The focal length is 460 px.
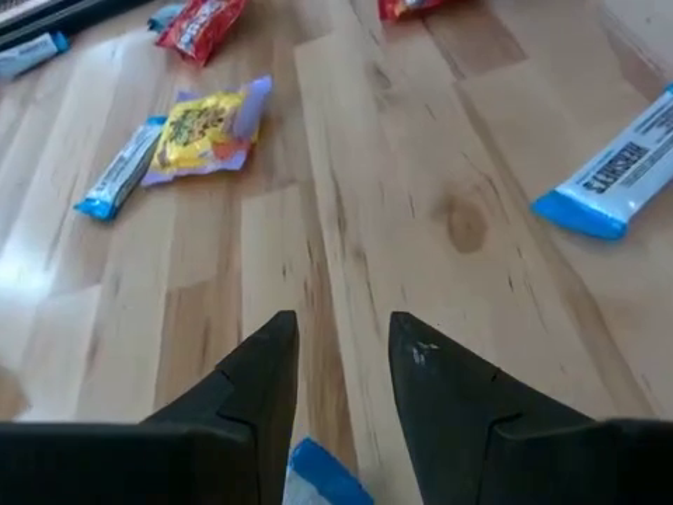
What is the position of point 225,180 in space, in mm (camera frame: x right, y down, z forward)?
(-68, -44, 273)

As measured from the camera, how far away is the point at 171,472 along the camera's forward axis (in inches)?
1.32

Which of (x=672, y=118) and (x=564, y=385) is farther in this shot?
(x=672, y=118)

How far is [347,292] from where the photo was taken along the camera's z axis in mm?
205

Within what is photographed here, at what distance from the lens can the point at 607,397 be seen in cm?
15.5

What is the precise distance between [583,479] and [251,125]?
26.8 cm

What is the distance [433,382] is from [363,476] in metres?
0.10

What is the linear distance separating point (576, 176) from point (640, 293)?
0.06m

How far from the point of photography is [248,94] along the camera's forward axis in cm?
29.1

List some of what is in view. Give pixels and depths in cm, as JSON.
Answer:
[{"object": "blue bar", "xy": [317, 481], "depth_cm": 14.8}]

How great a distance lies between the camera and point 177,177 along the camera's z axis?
28.8cm

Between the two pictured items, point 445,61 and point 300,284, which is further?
point 445,61

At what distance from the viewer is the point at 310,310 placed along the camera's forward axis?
0.672 ft

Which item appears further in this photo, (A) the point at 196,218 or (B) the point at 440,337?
(A) the point at 196,218

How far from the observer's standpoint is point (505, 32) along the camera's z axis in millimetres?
281

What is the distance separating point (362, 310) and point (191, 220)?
0.12m

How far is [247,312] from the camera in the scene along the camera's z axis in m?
0.21

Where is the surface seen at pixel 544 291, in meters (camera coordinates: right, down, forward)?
(0.081, 0.015, 0.182)
